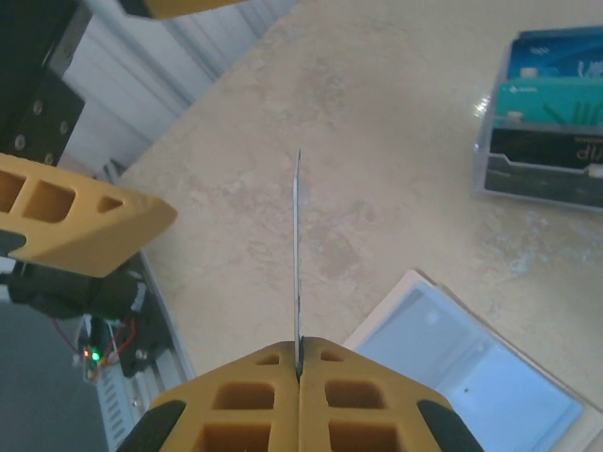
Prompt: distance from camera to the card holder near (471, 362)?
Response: Somewhere near 27.8 centimetres.

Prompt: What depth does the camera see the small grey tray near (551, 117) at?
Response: It's about 28.9 centimetres away.

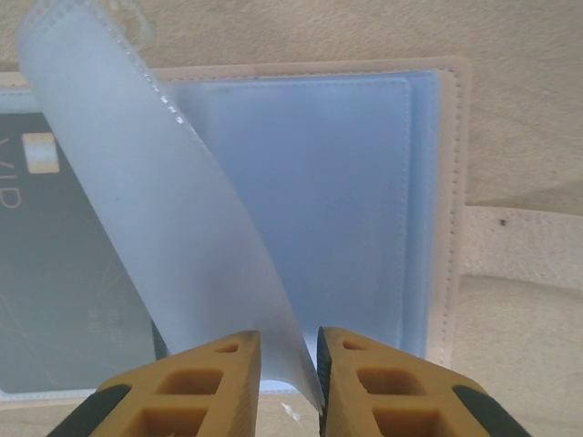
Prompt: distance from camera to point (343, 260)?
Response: Somewhere near 10.9 centimetres.

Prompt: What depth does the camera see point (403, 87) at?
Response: It's about 10.0 centimetres away.

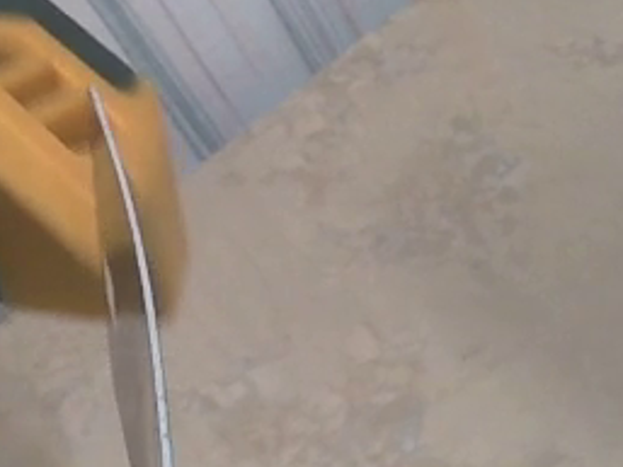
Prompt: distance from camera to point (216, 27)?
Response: Somewhere near 75.0 centimetres.

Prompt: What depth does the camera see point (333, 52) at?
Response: It's about 80.1 centimetres away.

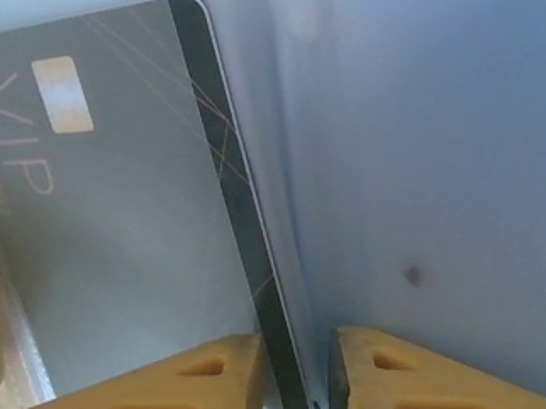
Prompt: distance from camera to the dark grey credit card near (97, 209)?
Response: Somewhere near 10.2 centimetres.

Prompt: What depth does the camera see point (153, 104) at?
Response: It's about 8.8 centimetres away.

